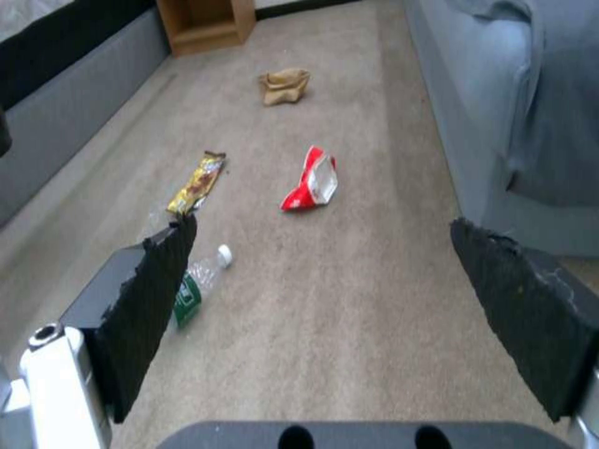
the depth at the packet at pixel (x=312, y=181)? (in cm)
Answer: 66.6cm
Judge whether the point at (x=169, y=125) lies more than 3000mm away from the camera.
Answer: no
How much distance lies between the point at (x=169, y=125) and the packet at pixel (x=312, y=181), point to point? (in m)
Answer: 0.730m
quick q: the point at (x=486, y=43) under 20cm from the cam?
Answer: no
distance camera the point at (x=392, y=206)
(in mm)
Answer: 670mm
